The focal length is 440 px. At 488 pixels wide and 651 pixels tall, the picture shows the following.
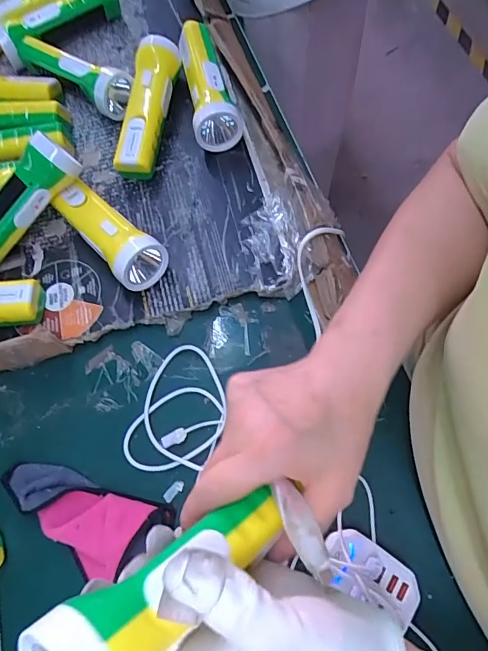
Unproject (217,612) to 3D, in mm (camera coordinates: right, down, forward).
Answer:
(-11, 117, 179)

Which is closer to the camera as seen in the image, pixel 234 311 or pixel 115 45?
pixel 234 311

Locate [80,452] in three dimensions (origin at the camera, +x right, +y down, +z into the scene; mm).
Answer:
(-150, 117, 406)

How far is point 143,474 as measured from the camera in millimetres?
392

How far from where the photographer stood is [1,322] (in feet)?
1.399

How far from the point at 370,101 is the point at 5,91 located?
1186 mm

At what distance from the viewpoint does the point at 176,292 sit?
1.465 ft

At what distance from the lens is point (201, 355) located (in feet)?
1.395

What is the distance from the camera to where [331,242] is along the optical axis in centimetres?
42.6

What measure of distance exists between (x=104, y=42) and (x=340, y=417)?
61.1 centimetres

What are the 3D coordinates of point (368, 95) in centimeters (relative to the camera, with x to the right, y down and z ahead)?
(39.4, -72.5, 139.4)

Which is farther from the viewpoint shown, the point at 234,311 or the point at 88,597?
the point at 234,311

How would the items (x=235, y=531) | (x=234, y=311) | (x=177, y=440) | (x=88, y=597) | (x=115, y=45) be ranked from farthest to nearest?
1. (x=115, y=45)
2. (x=234, y=311)
3. (x=177, y=440)
4. (x=235, y=531)
5. (x=88, y=597)

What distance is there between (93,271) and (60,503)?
8.95 inches

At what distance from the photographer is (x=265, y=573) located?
24.9 cm

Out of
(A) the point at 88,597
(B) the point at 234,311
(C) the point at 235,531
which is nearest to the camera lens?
(A) the point at 88,597

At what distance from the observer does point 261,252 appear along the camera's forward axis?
451mm

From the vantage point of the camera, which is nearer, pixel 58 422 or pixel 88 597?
pixel 88 597

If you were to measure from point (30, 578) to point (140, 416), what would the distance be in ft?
0.529

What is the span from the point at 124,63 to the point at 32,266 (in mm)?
309

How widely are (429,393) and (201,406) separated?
196 mm

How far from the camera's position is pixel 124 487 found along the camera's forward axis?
15.44 inches

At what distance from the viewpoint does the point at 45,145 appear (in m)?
0.430
